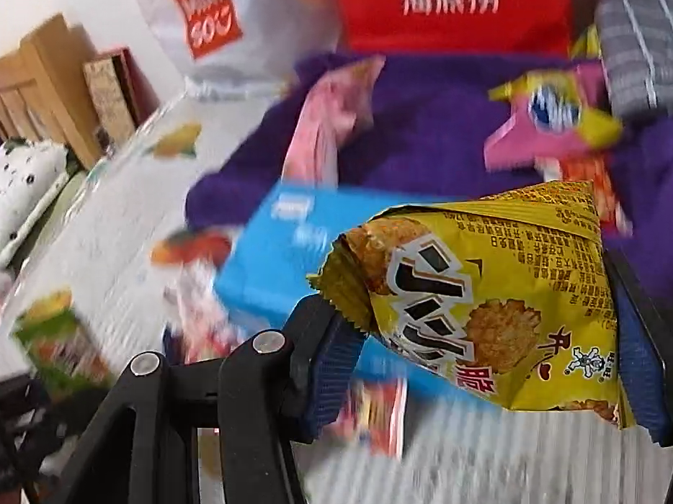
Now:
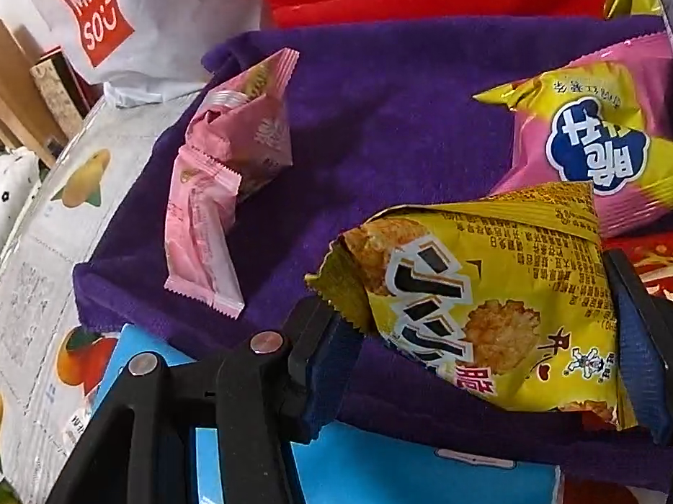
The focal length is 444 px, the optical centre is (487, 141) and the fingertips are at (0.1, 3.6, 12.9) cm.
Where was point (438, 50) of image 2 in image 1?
[463, 72]
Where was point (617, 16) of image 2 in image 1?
[577, 56]
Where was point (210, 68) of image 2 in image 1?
[300, 71]
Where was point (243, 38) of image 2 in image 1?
[327, 54]
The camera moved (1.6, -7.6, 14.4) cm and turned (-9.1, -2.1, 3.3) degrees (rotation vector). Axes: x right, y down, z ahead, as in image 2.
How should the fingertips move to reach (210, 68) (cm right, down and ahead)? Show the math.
In image 1: (300, 71)
Lens distortion: too large to triangulate
Estimated depth ≈ 27.3 cm
Right of the camera ≈ -20.0 cm
Down from the camera ≈ -5.3 cm
Offset = (right, down, depth) − fingertips = (-20.0, -5.3, 27.3) − (0.1, 3.6, 12.9) = (-20.1, -8.9, 14.4) cm
Would closing now pinch that exact spot? no
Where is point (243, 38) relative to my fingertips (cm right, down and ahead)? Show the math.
In image 1: (327, 54)
Lens distortion: too large to triangulate
Estimated depth ≈ 27.0 cm
Right of the camera ≈ -17.0 cm
Down from the camera ≈ -7.2 cm
Offset = (right, down, depth) − fingertips = (-17.0, -7.2, 27.0) − (0.1, 3.6, 12.9) = (-17.1, -10.8, 14.1) cm
Would closing now pinch that exact spot? no
